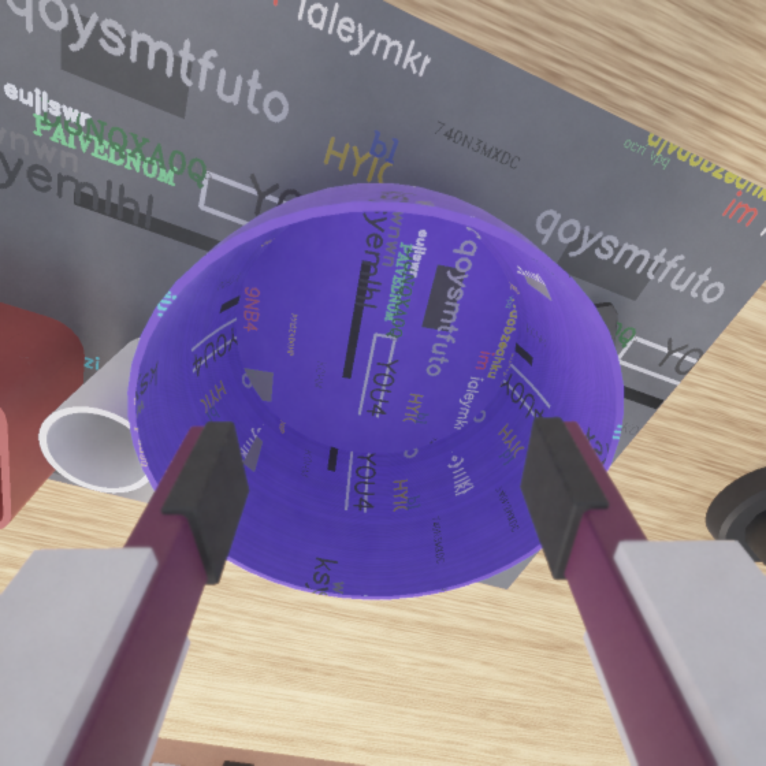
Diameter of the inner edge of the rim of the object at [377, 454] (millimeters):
195
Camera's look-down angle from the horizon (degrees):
59
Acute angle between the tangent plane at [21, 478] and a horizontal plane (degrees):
90
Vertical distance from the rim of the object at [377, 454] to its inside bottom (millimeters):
100
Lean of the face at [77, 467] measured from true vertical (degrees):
1
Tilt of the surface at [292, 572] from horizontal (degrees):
90
